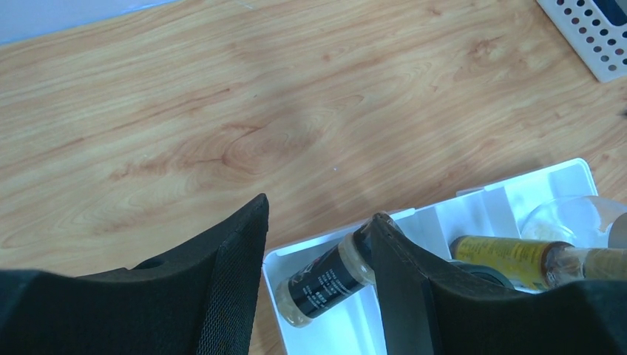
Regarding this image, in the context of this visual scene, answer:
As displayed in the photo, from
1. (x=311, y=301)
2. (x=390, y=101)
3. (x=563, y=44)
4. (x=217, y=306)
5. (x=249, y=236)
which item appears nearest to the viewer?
(x=217, y=306)

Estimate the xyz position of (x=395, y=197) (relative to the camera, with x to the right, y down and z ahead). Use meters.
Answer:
(0.076, 0.017, 0.315)

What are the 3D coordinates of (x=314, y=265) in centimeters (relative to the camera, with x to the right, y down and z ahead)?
(-0.3, 6.3, 23.8)

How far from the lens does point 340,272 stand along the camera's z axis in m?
0.225

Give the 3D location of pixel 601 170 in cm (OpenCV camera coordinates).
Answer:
(34.8, -1.3, 38.8)

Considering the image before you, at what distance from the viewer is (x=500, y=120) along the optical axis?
362 mm

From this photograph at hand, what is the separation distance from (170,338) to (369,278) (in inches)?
7.06

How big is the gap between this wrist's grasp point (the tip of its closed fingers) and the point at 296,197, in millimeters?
142

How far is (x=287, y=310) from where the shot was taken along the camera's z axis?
9.39 inches

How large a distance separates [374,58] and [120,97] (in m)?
0.242

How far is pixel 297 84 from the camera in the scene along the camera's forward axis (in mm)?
307

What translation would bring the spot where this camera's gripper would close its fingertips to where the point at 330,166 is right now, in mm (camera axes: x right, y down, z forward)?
(12, -32, 154)

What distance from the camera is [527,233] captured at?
1.020ft

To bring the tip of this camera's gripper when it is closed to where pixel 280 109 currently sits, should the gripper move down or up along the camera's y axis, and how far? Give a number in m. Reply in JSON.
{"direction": "up", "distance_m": 0.085}

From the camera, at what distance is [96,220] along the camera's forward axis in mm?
248

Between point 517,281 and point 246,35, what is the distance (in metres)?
0.312

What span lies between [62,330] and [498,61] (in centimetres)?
44.6

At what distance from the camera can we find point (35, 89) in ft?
0.822

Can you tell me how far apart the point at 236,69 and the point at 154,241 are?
167 mm

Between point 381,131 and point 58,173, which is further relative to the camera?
point 381,131

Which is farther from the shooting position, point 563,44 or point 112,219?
point 563,44

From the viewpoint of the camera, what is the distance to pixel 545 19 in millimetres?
405

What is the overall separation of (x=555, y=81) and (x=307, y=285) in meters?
0.396

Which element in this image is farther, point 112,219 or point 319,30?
point 319,30

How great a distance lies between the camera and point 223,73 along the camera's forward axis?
29.1cm

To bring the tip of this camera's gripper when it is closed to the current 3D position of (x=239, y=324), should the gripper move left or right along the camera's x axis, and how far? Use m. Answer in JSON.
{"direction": "left", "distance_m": 0.024}

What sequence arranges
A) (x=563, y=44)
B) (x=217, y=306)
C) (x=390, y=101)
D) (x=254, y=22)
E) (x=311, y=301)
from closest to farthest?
(x=217, y=306) < (x=311, y=301) < (x=254, y=22) < (x=390, y=101) < (x=563, y=44)
